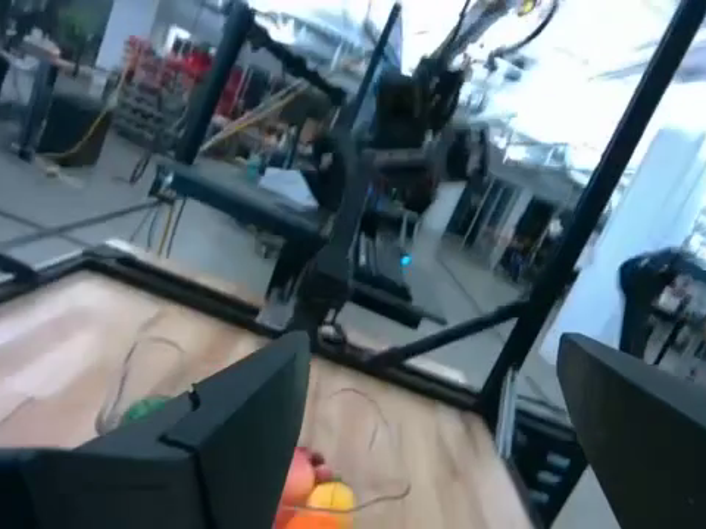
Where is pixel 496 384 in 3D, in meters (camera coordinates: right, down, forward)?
(0.257, 0.214, 0.830)

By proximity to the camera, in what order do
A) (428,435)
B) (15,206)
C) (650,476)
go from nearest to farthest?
(650,476), (428,435), (15,206)

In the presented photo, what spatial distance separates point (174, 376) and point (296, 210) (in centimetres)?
67.3

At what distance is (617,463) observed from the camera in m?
0.080

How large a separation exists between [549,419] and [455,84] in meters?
0.652

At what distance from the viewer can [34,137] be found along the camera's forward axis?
3.840m

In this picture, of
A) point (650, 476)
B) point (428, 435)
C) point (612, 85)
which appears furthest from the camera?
point (612, 85)

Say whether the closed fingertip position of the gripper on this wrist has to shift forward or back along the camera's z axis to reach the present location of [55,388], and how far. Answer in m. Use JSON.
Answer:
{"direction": "forward", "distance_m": 0.414}

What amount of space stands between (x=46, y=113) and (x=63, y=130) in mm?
167

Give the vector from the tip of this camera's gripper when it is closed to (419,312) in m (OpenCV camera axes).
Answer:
(0.142, 0.094, 1.019)

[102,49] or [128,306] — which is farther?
[102,49]

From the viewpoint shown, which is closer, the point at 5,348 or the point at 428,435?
the point at 5,348

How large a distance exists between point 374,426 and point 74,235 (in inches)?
112.75

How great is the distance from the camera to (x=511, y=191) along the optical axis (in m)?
3.850

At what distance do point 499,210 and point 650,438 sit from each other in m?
4.015

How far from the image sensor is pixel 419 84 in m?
0.460

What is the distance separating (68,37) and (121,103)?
0.578 m

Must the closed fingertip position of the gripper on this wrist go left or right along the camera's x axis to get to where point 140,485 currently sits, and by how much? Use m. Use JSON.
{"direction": "left", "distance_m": 0.040}

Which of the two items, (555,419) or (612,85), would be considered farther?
(612,85)

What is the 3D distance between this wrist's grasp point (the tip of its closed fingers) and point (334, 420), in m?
0.568

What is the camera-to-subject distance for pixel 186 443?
0.061m

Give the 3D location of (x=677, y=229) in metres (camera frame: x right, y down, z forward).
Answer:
(2.604, -0.279, 3.599)

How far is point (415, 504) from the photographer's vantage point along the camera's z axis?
0.551 meters

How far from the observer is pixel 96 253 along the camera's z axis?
0.830m

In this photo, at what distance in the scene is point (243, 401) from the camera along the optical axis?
72 mm

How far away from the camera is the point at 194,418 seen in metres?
0.067

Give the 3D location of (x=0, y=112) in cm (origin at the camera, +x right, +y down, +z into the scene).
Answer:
(-272.7, -118.3, 391.8)
